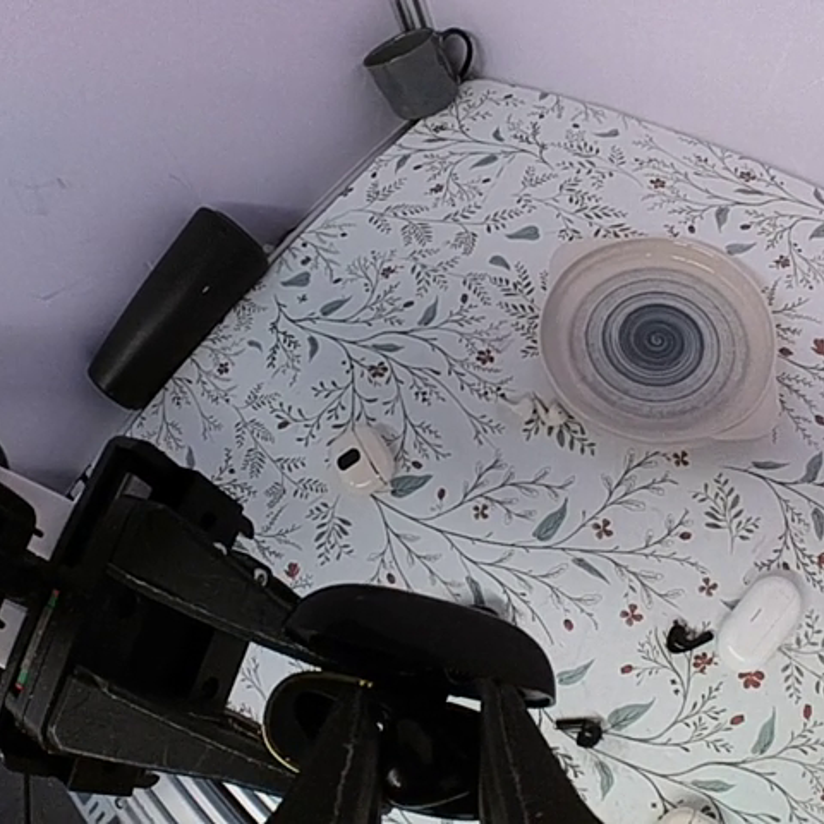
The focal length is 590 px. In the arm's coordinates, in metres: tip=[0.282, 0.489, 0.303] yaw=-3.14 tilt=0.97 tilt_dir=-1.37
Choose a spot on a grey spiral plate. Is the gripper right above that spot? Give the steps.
Grey spiral plate: pixel (656, 327)
Where the gripper would land: (555, 697)
Offset right in the image ≈ 0.107 m
Offset up in the image ≈ 0.258 m
Image right, in the arm's axes = (cos(yaw), sin(yaw)) = (cos(-3.14), sin(-3.14)) = (-1.000, -0.002)
Image up, in the arm's axes = (-sin(yaw), cos(yaw)) = (0.002, -1.000)
Move = offset right × image right + offset up × image up = 0.107 × (-1.000, -0.002) + 0.258 × (0.002, -1.000) = (-0.106, -0.258) m
New position = tip + move = (0.282, 0.489) + (-0.106, -0.258) = (0.176, 0.231) m
Distance to move = √((-0.106)² + (-0.258)²) = 0.279 m
Lined up (within 0.02 m)? 0.279 ≥ 0.02, so no
